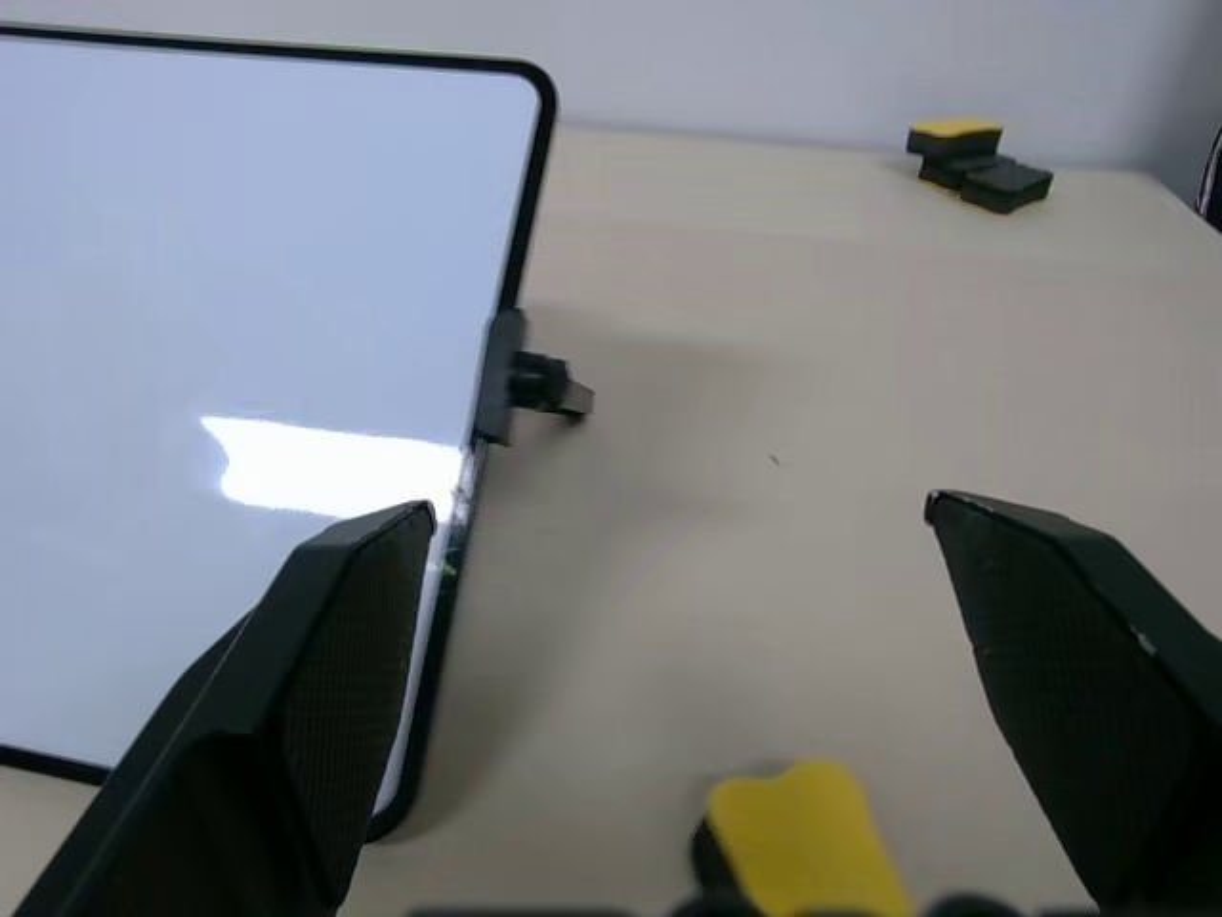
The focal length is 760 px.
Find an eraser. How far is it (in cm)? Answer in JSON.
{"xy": [802, 837], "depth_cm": 15.2}
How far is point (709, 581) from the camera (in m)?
0.214
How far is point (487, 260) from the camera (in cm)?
18.8
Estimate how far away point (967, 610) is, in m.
0.095
